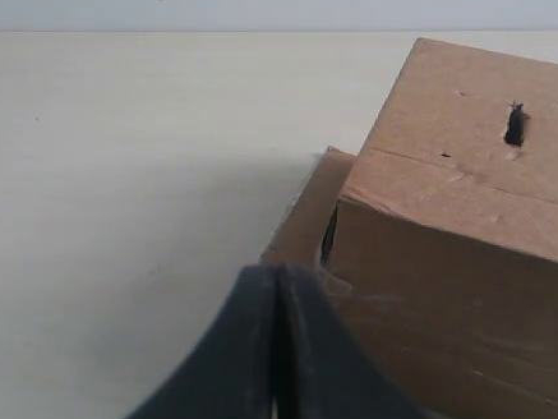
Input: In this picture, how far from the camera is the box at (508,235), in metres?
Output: 0.256
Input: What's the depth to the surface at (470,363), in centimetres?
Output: 29.4
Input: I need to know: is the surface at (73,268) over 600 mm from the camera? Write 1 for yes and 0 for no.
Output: 0
